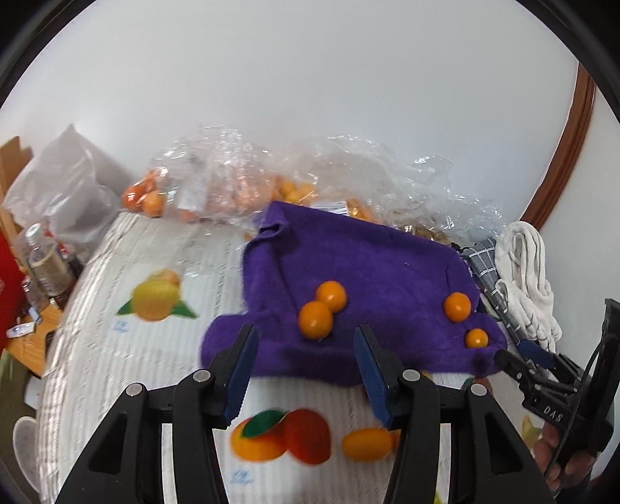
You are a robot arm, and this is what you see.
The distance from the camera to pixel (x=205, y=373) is 2.9 inches.
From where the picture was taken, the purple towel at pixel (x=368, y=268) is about 12.5 inches away.
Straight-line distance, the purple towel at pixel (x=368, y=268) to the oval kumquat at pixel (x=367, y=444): 8.8 inches.
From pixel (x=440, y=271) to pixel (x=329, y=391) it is 11.3 inches.
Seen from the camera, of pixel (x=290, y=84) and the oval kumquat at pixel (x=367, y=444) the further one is pixel (x=290, y=84).
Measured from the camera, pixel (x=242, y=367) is 3.4 inches away.
